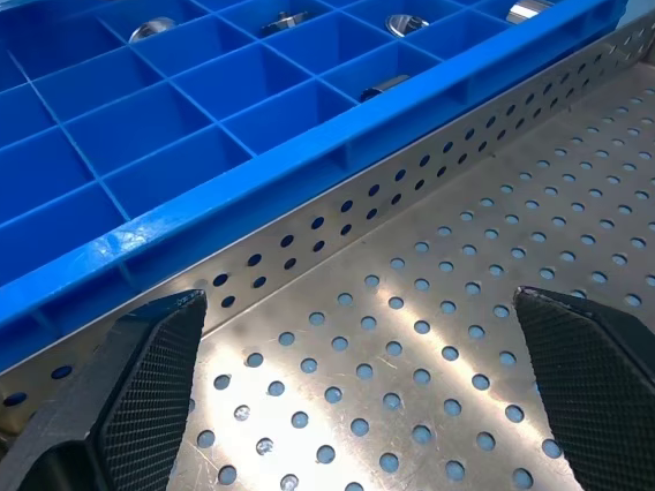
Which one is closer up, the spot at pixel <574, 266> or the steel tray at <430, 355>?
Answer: The steel tray at <430, 355>
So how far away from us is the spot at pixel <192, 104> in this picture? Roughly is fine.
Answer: Approx. 22 cm
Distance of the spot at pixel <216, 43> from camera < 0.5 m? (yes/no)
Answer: Yes
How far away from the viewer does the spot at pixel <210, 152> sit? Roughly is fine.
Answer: Approx. 21 cm
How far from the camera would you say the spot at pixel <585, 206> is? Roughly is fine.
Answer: Approx. 23 cm
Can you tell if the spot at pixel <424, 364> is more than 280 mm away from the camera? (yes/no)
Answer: No
